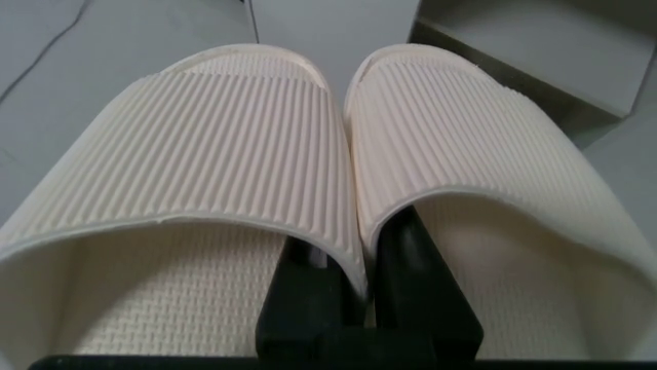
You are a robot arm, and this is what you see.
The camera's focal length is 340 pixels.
Prompt: Work out how far the spot at pixel (81, 123) is from the camera's viewpoint.
Response: 78.4 cm

